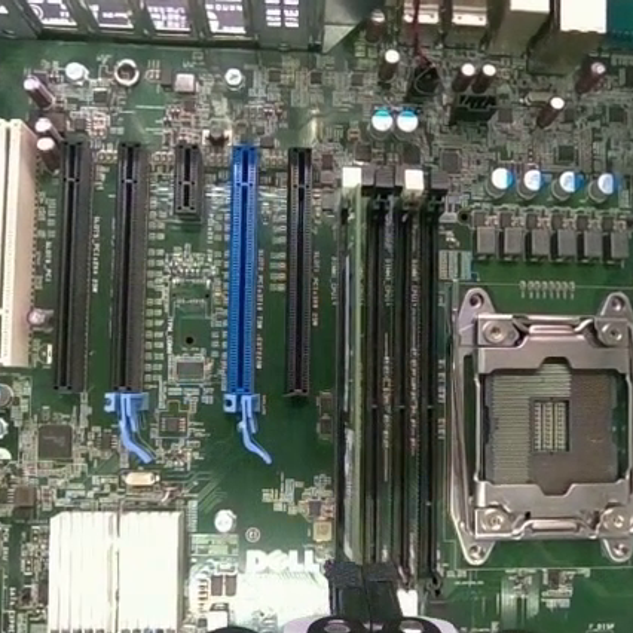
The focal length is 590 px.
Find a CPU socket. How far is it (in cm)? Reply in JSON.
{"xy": [553, 456], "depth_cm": 22.0}
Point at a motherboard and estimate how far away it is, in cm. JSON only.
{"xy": [409, 300], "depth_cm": 22.0}
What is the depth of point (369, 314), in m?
0.220
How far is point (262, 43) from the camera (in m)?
0.221
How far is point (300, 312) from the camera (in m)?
0.217
